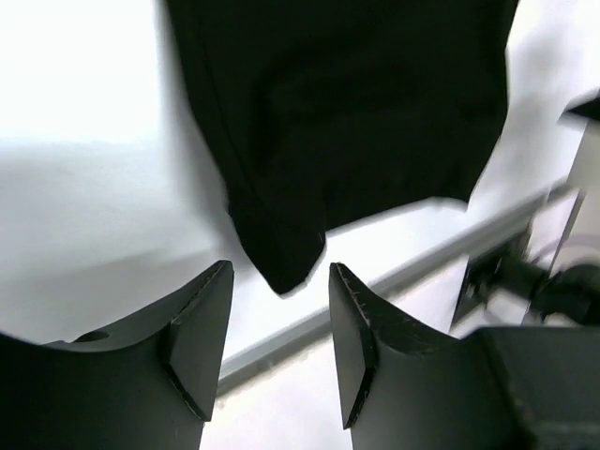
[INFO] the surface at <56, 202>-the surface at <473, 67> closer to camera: the surface at <56, 202>
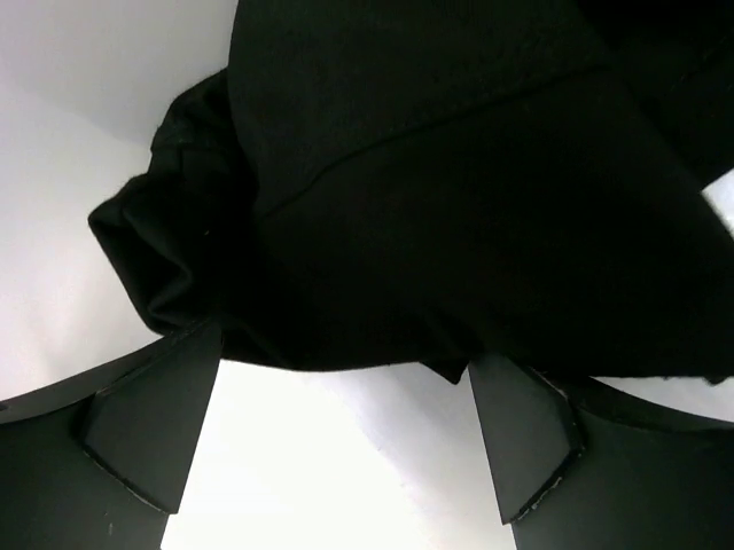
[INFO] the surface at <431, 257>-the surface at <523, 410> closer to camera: the surface at <523, 410>
